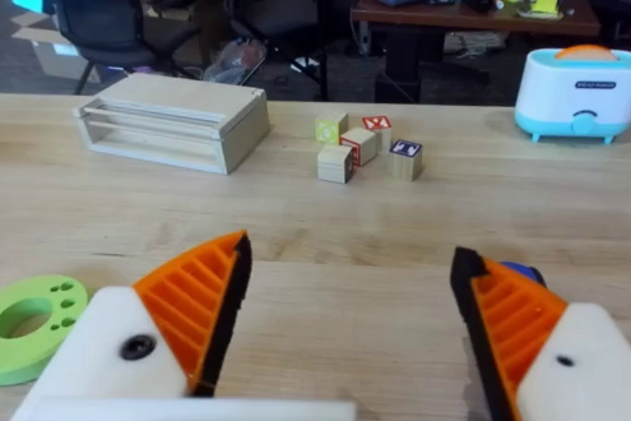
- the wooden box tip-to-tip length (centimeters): 20.9
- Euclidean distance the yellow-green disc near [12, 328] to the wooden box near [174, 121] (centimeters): 26.7
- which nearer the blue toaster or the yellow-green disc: yellow-green disc
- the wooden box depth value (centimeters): 52.3
